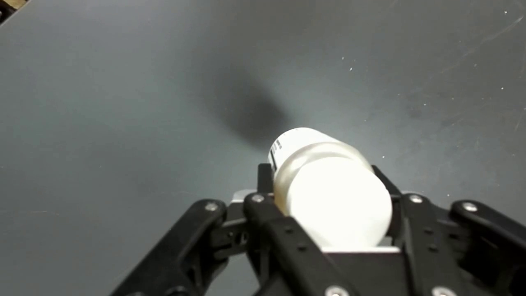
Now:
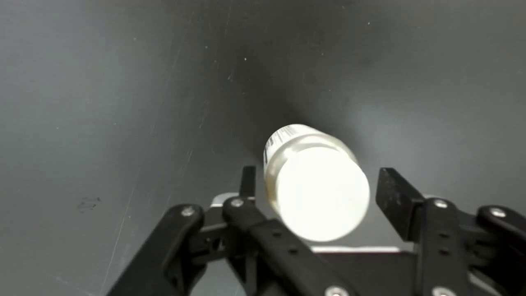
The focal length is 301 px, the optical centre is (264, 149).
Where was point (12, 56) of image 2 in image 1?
hidden
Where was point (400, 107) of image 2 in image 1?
out of view
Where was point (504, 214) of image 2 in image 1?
on the gripper
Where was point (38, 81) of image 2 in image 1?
hidden
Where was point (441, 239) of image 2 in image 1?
on the gripper
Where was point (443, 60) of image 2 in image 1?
out of view
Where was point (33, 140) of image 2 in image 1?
hidden
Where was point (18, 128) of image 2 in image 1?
hidden
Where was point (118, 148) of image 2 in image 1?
hidden
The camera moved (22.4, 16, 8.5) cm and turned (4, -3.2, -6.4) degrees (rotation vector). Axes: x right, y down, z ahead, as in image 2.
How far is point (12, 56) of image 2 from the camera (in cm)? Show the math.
Match in image 1: hidden, so can't triangulate
Depth by eye ≈ 22.2 cm
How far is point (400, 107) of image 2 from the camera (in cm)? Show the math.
Match in image 1: out of view, so can't triangulate
Depth by eye ≈ 23.2 cm
